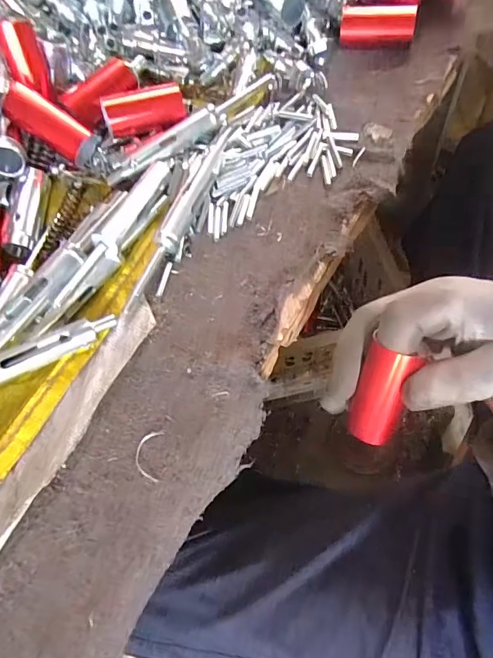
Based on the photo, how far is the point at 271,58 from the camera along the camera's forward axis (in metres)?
0.386

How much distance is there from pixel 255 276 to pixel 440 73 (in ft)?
0.817

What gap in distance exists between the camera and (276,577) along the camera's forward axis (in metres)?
0.326

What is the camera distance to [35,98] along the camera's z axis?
0.332 metres

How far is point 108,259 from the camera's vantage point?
1.008 feet

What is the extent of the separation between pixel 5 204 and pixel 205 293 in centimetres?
18.4

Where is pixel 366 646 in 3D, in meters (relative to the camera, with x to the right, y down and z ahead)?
(0.090, 0.238, 0.303)

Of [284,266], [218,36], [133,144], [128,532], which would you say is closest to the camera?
[128,532]

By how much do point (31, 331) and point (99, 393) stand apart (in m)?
0.066

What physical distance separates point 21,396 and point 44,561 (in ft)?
0.343

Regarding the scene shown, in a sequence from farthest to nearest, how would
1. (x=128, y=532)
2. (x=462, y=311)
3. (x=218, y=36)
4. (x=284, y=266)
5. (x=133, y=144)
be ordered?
1. (x=218, y=36)
2. (x=133, y=144)
3. (x=284, y=266)
4. (x=128, y=532)
5. (x=462, y=311)

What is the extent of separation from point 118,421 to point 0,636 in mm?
125

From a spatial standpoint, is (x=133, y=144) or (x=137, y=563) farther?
(x=133, y=144)

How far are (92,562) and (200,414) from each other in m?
0.100

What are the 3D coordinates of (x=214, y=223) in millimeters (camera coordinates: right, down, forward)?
(-23, -80, 324)

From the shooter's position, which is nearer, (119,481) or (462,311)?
(462,311)

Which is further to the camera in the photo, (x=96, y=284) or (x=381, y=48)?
(x=381, y=48)

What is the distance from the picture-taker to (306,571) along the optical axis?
1.080 feet

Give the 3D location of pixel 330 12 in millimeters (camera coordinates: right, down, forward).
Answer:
(76, -284, 389)

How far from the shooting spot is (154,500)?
245 millimetres

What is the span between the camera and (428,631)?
1.004 feet

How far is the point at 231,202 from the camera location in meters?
0.332

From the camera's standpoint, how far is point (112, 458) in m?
0.258
